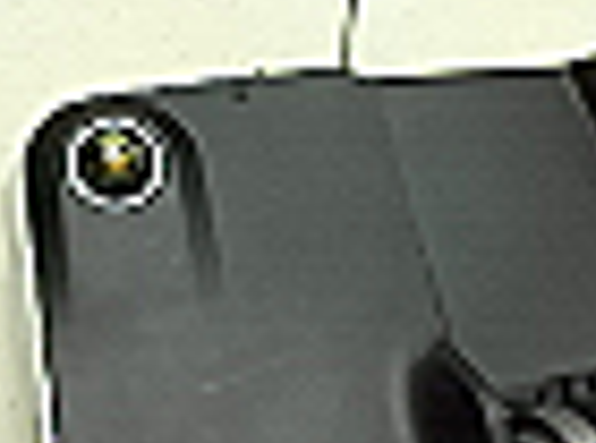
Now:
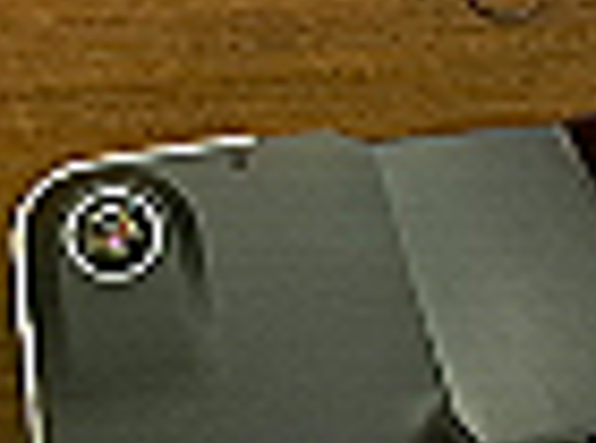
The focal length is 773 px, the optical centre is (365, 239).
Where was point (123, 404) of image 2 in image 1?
[125, 332]
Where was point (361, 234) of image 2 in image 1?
[363, 167]
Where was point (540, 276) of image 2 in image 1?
[542, 214]
